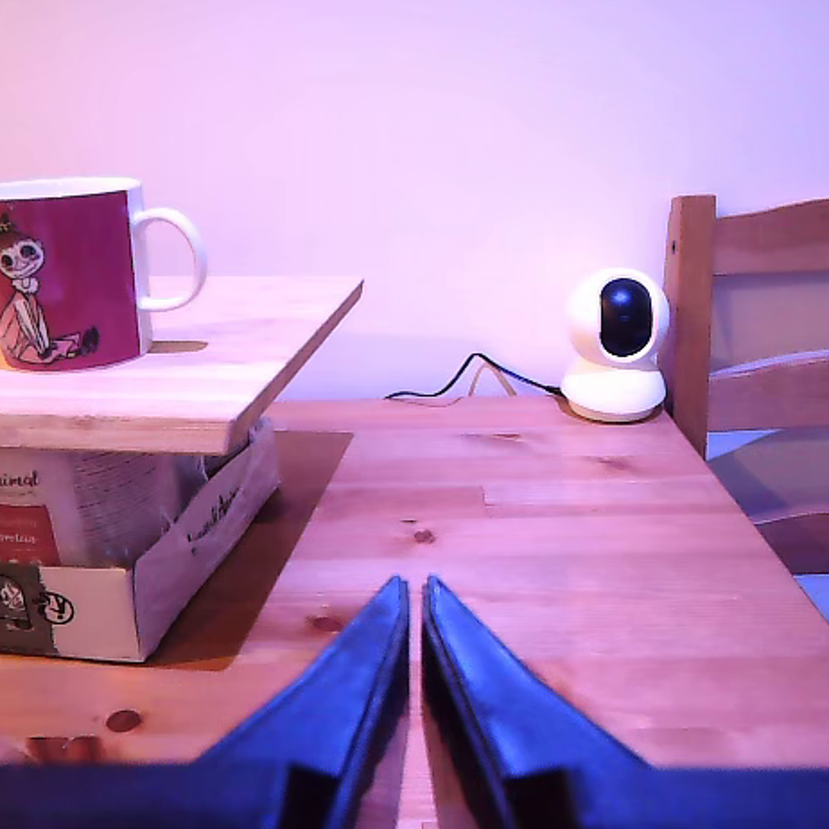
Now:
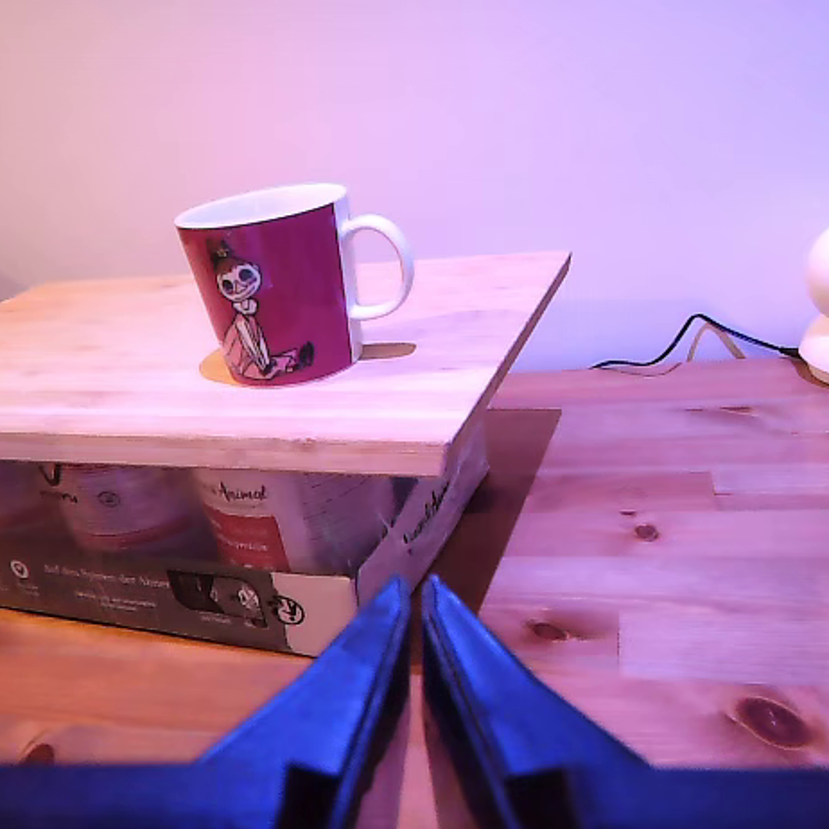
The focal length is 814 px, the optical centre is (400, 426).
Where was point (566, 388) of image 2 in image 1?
[358, 415]
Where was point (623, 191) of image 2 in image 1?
[413, 233]
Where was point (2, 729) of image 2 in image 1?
out of view
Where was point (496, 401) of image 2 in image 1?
[290, 424]
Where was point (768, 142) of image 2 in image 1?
[536, 202]
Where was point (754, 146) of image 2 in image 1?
[524, 204]
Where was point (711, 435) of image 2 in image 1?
[485, 456]
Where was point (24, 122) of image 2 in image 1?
out of view
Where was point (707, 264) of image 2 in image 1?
[485, 307]
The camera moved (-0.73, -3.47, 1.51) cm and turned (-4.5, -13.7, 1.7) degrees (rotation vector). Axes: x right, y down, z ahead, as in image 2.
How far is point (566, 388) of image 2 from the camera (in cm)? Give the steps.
Same point in image 1: (358, 415)
Lens distortion: small
Without the rotation = (358, 415) rotated by (4.5, 13.7, -1.7) degrees = (554, 348)
Disparity in y = 348 - 388 = -40 px
Pixels from centre = 348 - 426 = -78 px
Depth = (focal length * move down - pixels from centre * move ahead) / disparity = (814 * (-3.47) - (-78) * 1.51) / (-40) = (-2824.58 - (-117.78)) / (-40) = -2706.8 / (-40) = 67.7 cm
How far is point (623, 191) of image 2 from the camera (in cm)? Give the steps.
Same point in image 1: (413, 233)
Lens distortion: small
Without the rotation = (413, 233) rotated by (4.5, 13.7, -1.7) degrees = (608, 153)
Disparity in y = 153 - 191 = -38 px
Pixels from centre = 153 - 426 = -273 px
Depth = (focal length * move down - pixels from centre * move ahead) / disparity = (814 * (-3.47) - (-273) * 1.51) / (-38) = (-2824.58 - (-412.23)) / (-38) = -2412.35 / (-38) = 63.5 cm
